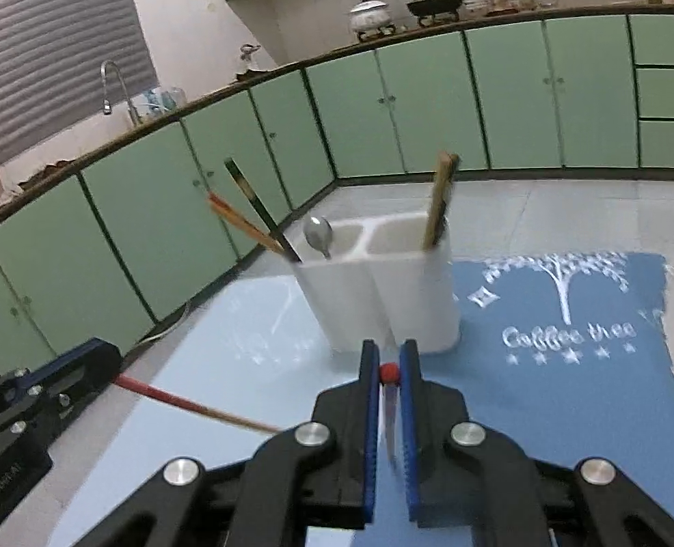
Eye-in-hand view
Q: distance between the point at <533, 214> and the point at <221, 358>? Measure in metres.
1.4 metres
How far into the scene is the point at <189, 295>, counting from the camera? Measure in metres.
1.7 metres
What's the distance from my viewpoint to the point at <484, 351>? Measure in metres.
0.4 metres
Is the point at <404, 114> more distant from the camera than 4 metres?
no
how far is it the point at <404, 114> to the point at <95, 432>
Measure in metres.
2.0 metres
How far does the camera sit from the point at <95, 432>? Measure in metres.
1.3 metres
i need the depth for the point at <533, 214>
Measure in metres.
1.5 metres
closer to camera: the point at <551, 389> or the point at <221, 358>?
the point at <551, 389>
